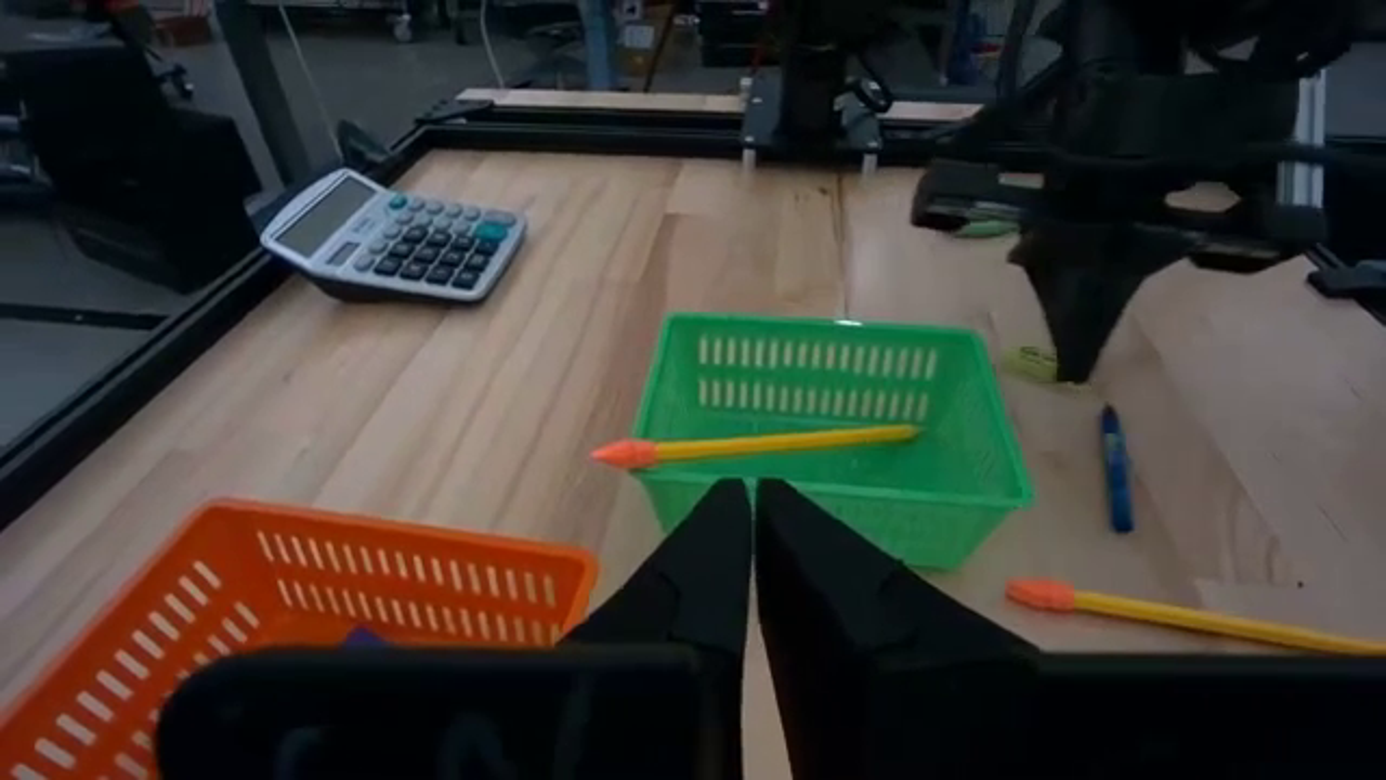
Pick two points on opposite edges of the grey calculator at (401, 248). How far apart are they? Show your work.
Real size ~ 15.2 cm
Opposite edges: (277, 216), (501, 274)
Size in the image = sqrt((501 - 277)**2 + (274 - 216)**2) = 231 px
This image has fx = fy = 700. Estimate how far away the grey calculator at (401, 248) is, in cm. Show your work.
Depth = focal length * real size / size in the image = 700 * 15.2 / 231 = 46.1 cm
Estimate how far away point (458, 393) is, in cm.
39.1
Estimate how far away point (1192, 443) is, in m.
0.356
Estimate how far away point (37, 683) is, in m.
0.205
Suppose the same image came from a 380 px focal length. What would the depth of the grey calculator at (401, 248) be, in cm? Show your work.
Depth = focal length * real size / size in the image = 380 * 15.2 / 231 = 25.0 cm
